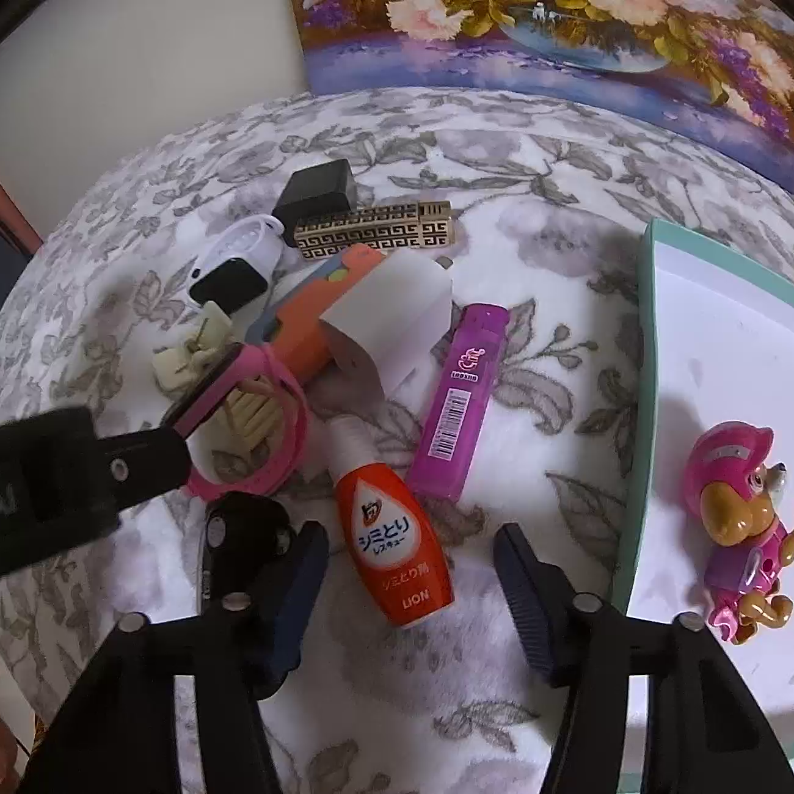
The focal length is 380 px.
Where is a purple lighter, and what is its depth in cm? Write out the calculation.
Pixel: (462, 397)
Edge pixels: (436, 392), (485, 408)
Apparent size = sqrt((485 - 436)^2 + (408 - 392)^2) = 52 px
True size ≈ 1.8 cm
Depth = focal length * true size / apparent size = 380 * 1.8 / 52 = 13.2 cm
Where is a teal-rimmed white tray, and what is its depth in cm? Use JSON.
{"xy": [651, 342], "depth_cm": 10.9}
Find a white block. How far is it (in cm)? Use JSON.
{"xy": [395, 318], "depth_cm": 11.2}
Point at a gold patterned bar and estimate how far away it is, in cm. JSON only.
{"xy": [374, 233], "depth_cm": 16.3}
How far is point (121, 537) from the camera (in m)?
0.14
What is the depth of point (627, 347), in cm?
13.8
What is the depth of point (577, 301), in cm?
14.8
